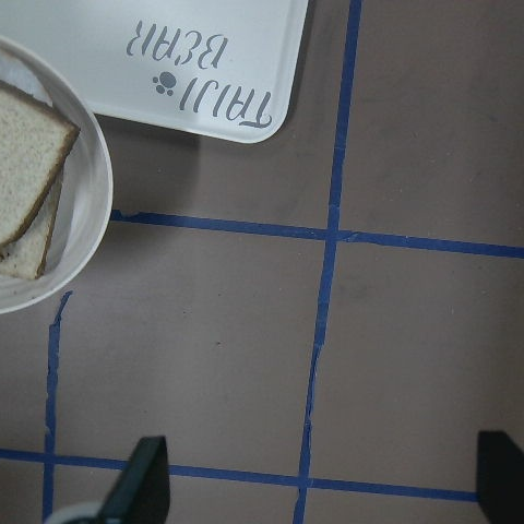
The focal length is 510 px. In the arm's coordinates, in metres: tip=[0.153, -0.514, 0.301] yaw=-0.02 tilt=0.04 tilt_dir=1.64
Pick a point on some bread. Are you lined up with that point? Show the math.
Bread: at (1, 144)
Where the gripper would land: (297, 302)
Gap right in the image ≈ -0.183 m
Gap up in the image ≈ 0.123 m
Image right, in the arm's axes = (cos(yaw), sin(yaw)) = (cos(-0.02), sin(-0.02)) = (1.000, -0.020)
Image up, in the arm's axes = (-sin(yaw), cos(yaw)) = (0.020, 1.000)
Move = gap right * image right + gap up * image up = -0.183 * (1.000, -0.020) + 0.123 * (0.020, 1.000) = (-0.181, 0.127) m
Target = tip + move = (0.153, -0.514) + (-0.181, 0.127) = (-0.028, -0.387) m
Distance to move = sqrt((-0.181)^2 + 0.127^2) = 0.221 m
Lined up (within 0.02 m)? 0.221 >= 0.02, so no
